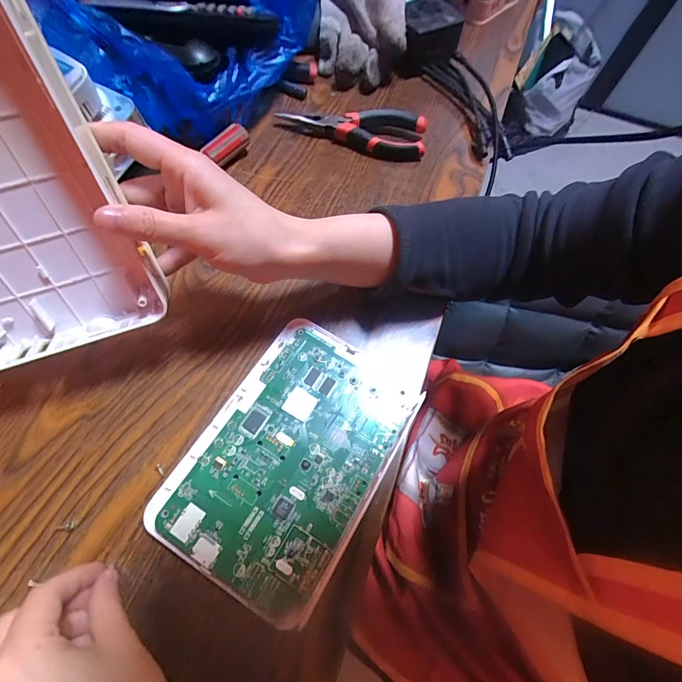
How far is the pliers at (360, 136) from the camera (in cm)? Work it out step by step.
Opposite edges: (276, 120), (426, 120)
True size across the line of sight ≈ 16.4 cm
Size in the image = 426 - 276 = 150 px
Focal length ≈ 360 px
Distance = focal length * true size / size in the image = 360 * 16.4 / 150 = 39.4 cm
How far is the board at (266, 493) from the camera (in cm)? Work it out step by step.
Opposite edges: (363, 357), (213, 583)
True size across the line of sight ≈ 19.0 cm
Size in the image = sqrt((363 - 213)^2 + (583 - 357)^2) = 271 px
Distance = focal length * true size / size in the image = 360 * 19.0 / 271 = 25.2 cm
